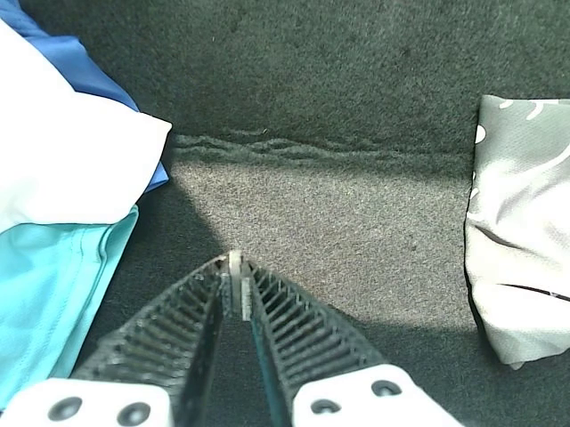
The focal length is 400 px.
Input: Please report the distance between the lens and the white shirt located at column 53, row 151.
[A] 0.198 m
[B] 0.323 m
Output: [A]
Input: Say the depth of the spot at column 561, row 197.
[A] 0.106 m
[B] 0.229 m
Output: [B]
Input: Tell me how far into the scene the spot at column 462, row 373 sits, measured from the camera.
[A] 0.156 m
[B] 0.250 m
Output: [B]
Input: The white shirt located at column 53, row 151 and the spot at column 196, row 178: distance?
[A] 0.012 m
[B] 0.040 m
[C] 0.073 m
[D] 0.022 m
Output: [C]
